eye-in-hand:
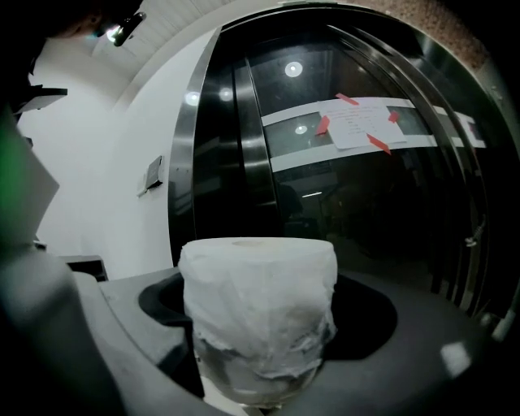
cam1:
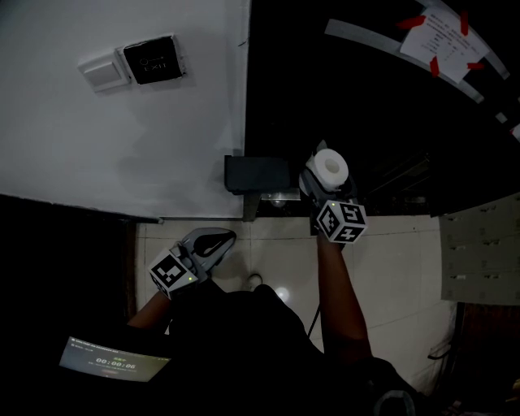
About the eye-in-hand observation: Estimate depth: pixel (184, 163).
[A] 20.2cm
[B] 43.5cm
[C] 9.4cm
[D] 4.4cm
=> A
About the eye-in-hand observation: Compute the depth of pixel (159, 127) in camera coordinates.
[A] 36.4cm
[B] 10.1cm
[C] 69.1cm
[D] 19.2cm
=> A
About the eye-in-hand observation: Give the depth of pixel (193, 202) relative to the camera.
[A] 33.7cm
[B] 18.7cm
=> B
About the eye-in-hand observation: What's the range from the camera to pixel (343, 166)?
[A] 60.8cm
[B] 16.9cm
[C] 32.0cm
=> C
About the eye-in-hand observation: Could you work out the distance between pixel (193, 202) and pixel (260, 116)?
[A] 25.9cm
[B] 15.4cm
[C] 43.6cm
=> C
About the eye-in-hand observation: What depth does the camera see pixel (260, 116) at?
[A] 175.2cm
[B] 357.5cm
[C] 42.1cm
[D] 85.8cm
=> C
